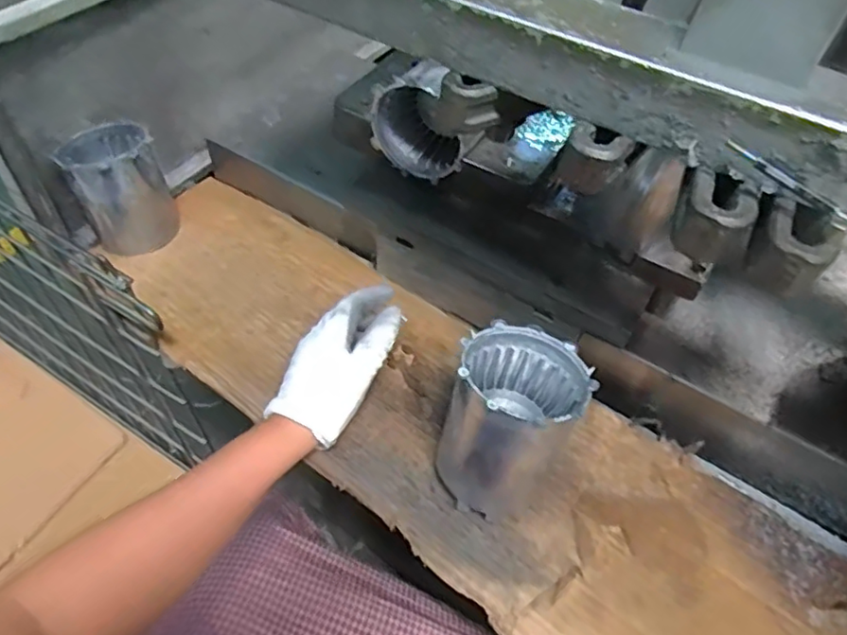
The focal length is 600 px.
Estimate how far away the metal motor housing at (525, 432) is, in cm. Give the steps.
Endpoints: (552, 336), (459, 507)
Real size ≈ 15.1 cm
Size in the image = √((552 − 459)² + (507 − 336)²) = 195 px
Depth = focal length × real size / size in the image = 600 × 15.1 / 195 = 46.5 cm
